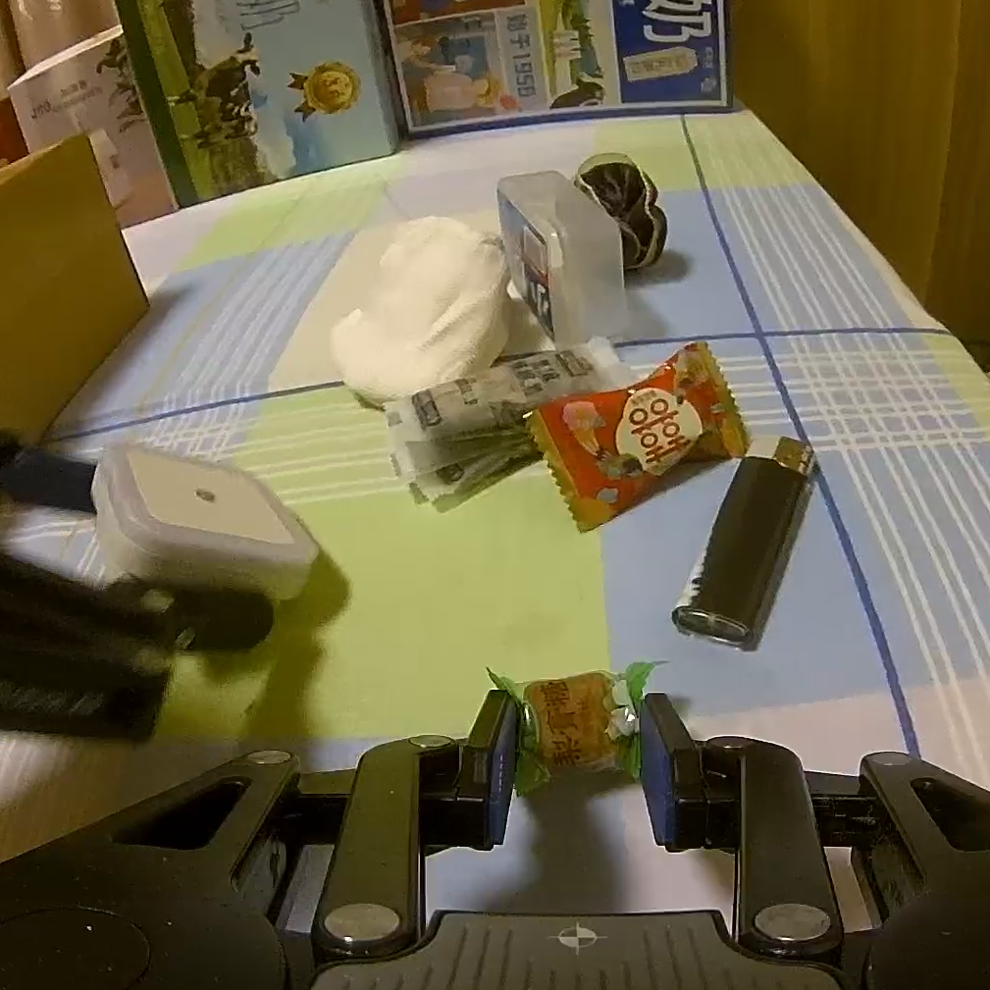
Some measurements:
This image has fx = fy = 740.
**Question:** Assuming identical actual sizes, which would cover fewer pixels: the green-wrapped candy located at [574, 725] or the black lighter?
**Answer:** The black lighter

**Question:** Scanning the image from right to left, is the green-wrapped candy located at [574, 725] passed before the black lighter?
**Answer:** No

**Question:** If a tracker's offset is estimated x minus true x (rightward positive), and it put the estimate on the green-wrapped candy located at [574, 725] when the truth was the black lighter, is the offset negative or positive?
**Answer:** Negative

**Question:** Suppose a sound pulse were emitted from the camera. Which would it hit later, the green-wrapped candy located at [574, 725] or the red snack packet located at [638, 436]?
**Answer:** The red snack packet

